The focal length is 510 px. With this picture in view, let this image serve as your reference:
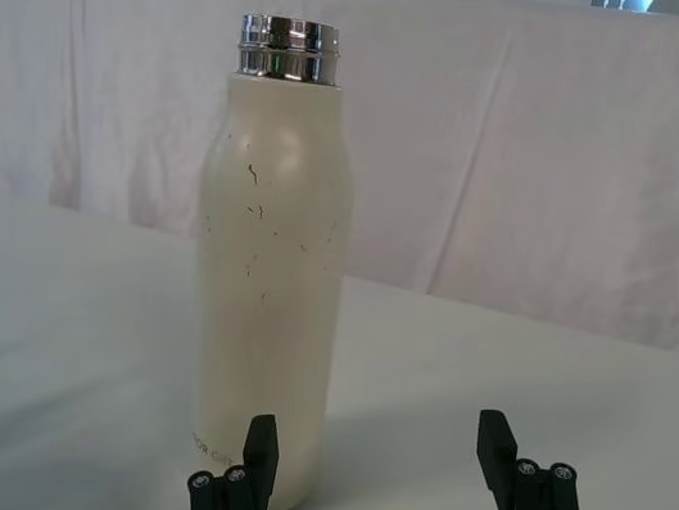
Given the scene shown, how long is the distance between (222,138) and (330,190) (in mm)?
48

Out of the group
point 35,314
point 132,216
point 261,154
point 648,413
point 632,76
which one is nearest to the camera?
point 261,154

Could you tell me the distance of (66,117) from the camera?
71.1 cm

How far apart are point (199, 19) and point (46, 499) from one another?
1.779ft

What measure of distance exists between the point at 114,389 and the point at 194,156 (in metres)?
0.40

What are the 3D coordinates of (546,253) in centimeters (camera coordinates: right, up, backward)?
(22.6, 0.1, -54.3)

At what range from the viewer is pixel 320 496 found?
26.5 centimetres

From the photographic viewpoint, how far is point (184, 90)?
25.27 inches

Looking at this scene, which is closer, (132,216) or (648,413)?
(648,413)

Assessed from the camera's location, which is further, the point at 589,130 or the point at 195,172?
the point at 195,172

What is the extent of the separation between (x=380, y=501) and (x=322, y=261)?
0.14m

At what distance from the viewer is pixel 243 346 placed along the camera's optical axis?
0.22 meters

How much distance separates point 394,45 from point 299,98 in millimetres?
391

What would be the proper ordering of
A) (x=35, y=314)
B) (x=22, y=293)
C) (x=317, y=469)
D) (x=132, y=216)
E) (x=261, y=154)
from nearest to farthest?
(x=261, y=154) → (x=317, y=469) → (x=35, y=314) → (x=22, y=293) → (x=132, y=216)

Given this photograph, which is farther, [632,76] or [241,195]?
[632,76]

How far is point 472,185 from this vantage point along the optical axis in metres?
0.55

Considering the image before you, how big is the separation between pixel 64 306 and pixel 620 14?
22.50 inches

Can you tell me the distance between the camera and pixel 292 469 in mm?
240

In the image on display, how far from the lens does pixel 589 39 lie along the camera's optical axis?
1.582 ft

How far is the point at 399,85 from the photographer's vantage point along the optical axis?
55.0cm

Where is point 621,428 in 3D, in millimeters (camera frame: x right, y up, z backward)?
(203, -125, -351)

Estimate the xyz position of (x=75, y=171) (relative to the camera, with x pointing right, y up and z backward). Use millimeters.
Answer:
(-375, 118, -730)

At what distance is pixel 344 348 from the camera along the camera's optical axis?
16.55 inches
